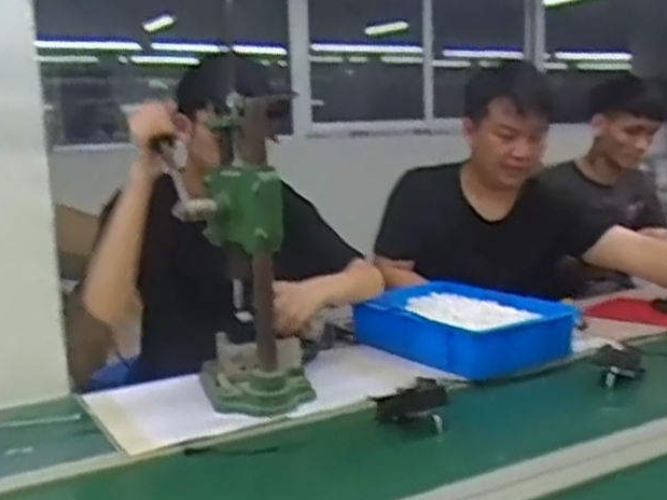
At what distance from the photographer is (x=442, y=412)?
1.21 meters

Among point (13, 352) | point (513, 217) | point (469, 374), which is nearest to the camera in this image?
point (13, 352)

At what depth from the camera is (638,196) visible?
2.06 metres

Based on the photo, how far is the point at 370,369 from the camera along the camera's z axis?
4.622 feet

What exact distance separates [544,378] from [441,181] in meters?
0.59

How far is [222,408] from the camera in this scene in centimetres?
126.4

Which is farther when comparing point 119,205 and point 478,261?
point 478,261

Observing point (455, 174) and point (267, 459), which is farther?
point (455, 174)

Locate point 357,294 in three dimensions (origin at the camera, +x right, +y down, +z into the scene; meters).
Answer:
(0.046, 0.086, 1.577)

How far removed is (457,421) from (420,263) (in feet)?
2.87

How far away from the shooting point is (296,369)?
4.391 feet

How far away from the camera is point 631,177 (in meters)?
2.02

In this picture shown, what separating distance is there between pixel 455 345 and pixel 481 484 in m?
0.43

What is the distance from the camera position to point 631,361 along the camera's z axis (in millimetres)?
1379

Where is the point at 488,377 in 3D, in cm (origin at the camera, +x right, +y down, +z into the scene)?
(26.8, 22.0, 140.8)

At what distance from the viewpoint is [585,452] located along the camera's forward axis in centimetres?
105.6

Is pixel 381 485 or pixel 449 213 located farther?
pixel 449 213

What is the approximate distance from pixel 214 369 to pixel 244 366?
0.269 ft

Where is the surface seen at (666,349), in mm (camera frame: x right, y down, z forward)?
(590, 177, 1441)

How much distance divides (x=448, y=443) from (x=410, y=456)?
0.06 metres

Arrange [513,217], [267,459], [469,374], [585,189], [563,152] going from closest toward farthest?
[267,459] → [469,374] → [513,217] → [585,189] → [563,152]

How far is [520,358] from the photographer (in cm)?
138.2

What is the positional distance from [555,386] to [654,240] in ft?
1.56
